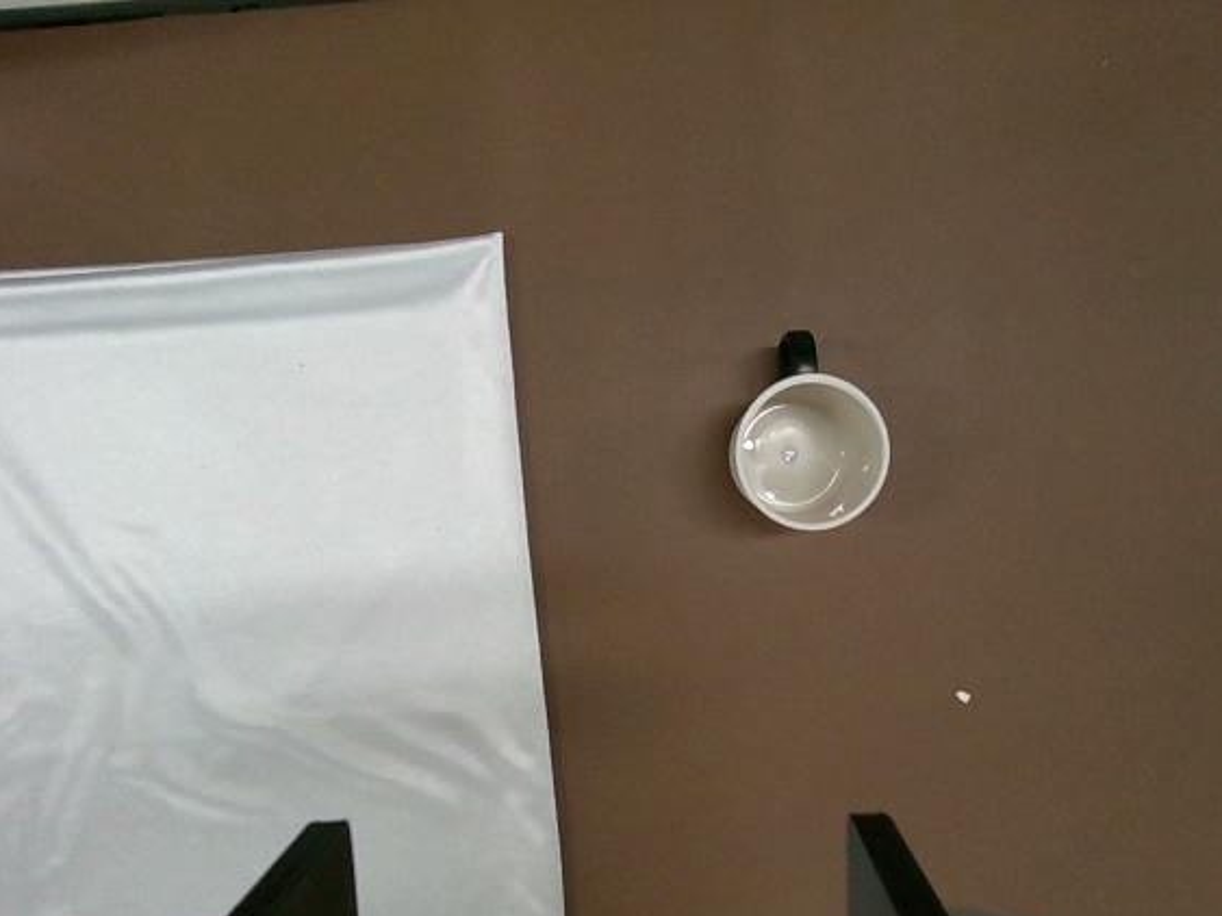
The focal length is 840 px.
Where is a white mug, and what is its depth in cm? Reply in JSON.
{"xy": [810, 454], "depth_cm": 59.4}
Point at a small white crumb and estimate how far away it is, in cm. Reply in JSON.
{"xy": [960, 695], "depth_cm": 61.3}
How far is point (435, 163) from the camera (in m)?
0.581
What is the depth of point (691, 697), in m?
0.611
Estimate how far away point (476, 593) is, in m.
0.601
